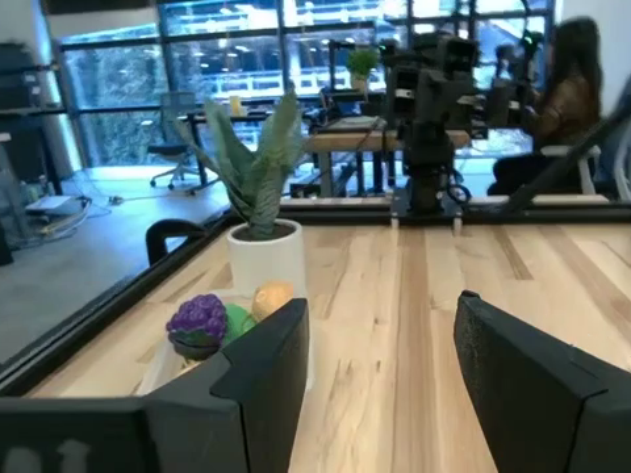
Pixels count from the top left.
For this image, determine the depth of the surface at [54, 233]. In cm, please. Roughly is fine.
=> 353 cm.
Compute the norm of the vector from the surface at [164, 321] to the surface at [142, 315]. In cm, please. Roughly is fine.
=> 3 cm.
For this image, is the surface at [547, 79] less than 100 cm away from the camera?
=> Nope.
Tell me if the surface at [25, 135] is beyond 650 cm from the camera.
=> Nope.
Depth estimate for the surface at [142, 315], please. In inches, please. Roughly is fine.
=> 20 in.
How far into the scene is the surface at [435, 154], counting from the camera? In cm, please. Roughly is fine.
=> 70 cm.
